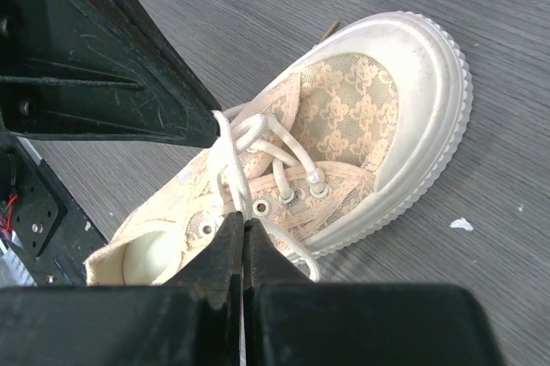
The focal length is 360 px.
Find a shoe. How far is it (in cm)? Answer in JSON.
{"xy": [355, 121], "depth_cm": 18.4}
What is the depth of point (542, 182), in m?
0.174
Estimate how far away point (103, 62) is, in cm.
13.0
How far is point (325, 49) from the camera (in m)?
0.180
